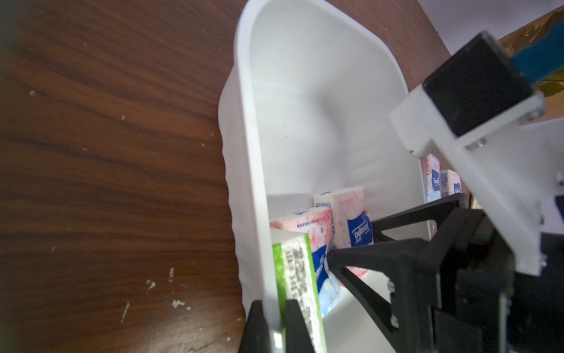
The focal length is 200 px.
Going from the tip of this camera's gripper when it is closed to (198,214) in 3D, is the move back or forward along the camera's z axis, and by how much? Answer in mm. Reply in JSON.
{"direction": "forward", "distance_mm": 31}

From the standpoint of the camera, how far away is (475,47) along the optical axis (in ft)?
0.266

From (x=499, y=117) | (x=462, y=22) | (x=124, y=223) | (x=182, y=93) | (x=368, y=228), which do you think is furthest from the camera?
(x=462, y=22)

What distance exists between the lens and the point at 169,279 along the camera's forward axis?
11.4 cm

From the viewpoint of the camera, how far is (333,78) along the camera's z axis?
175 mm

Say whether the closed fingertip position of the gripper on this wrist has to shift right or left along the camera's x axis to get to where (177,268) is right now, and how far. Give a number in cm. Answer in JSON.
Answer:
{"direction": "left", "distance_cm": 6.2}

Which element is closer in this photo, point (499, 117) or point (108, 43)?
point (499, 117)

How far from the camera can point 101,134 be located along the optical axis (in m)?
0.102

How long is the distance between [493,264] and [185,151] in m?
0.170

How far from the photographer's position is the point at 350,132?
21.1cm

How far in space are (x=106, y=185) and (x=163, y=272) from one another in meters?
0.053

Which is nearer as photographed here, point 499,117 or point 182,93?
point 499,117

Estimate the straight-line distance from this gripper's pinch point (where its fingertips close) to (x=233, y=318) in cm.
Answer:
5.9

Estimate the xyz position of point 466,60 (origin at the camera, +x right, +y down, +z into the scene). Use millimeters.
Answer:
(78, -51, 83)

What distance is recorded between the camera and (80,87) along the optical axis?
0.099m

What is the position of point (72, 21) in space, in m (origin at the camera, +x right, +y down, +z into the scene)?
(-0.104, -0.079, 0.099)

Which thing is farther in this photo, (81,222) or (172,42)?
(172,42)

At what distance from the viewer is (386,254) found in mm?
113

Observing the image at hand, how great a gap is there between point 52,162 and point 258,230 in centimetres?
10.1

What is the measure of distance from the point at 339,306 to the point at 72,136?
223mm

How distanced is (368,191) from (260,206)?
6.34 inches

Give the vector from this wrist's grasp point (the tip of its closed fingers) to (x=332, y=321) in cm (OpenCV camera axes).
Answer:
(4.6, 6.2, 8.6)

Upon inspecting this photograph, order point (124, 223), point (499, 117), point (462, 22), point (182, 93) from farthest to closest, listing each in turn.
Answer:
1. point (462, 22)
2. point (182, 93)
3. point (124, 223)
4. point (499, 117)

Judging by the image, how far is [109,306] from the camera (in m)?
0.099

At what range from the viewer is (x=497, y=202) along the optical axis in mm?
80

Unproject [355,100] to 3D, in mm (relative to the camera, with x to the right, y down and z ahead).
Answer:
(71, -81, 191)
